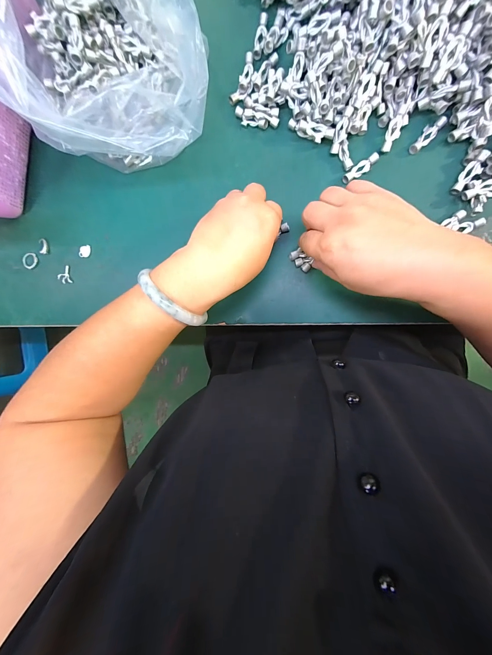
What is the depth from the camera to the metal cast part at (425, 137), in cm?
24.0
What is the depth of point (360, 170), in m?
0.247
